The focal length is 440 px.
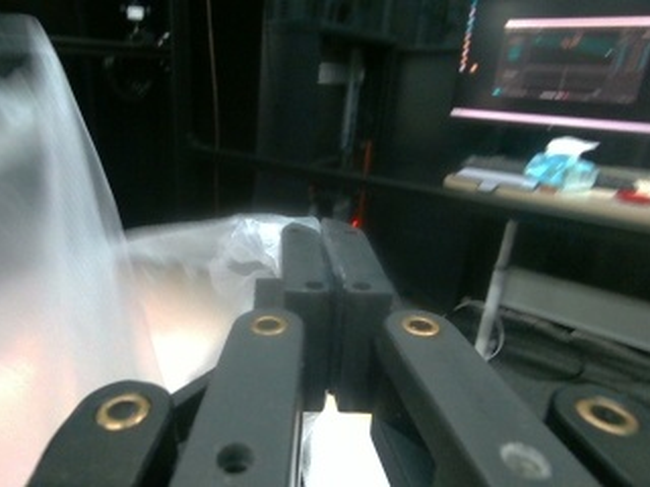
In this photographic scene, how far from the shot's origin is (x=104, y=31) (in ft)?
3.989

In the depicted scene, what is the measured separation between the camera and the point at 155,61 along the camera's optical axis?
4.363ft

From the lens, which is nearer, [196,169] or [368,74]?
[196,169]

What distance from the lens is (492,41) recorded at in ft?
4.654

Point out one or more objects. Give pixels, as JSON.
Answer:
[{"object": "bag", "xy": [7, 264]}]

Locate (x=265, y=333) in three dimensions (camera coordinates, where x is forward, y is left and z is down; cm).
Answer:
(6.9, 1.0, 1.4)

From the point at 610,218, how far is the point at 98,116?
4.433 feet

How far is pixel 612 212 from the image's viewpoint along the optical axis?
0.989 m

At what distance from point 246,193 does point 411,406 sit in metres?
1.444

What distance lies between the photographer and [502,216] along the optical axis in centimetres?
98.8

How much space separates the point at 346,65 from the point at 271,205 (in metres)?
0.779

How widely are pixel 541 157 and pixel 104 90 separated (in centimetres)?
125.6

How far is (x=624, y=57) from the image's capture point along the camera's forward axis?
1.273m

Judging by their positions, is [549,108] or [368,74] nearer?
[549,108]

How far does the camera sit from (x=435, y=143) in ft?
6.182

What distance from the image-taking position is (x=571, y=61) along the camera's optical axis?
1337mm

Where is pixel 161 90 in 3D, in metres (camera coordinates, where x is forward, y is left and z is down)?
(1.379, 0.529, -0.496)

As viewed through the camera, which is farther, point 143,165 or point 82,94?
point 143,165
